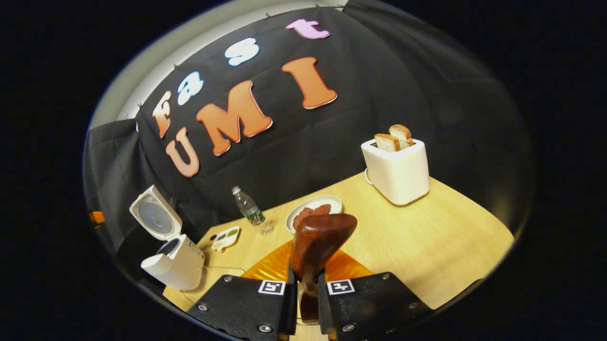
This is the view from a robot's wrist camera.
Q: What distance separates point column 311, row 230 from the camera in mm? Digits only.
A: 68
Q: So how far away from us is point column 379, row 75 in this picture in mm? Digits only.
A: 500
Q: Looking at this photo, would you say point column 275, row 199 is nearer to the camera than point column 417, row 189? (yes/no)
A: no
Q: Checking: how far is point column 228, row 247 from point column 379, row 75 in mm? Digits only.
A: 1101
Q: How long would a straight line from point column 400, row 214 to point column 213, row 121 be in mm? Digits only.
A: 862
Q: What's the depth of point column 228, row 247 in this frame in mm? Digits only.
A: 509
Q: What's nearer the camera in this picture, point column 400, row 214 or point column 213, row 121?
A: point column 400, row 214
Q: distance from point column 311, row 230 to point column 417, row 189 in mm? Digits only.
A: 353
